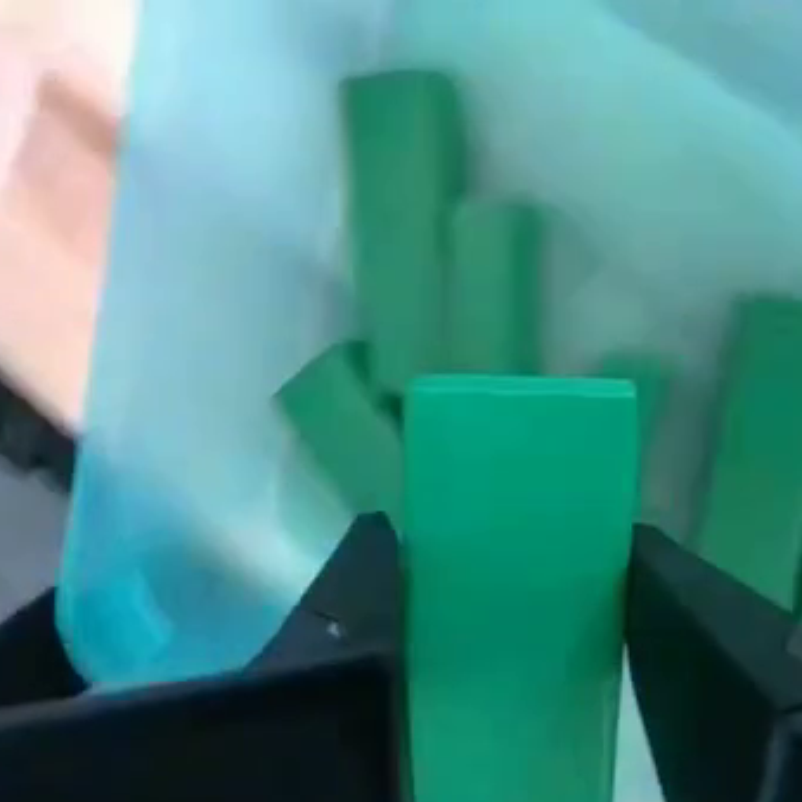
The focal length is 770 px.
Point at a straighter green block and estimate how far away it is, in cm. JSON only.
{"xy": [403, 114], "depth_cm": 17.9}
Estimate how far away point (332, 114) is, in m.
0.20
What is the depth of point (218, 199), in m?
0.21
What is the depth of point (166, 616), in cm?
19.7
